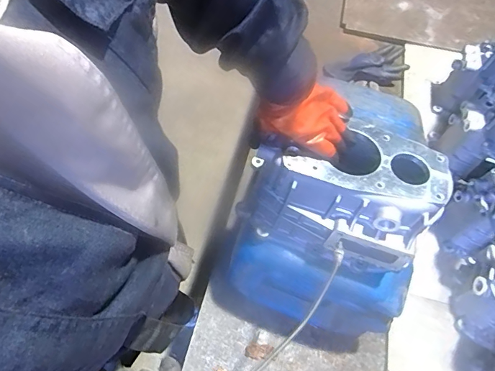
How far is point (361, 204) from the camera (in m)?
0.523
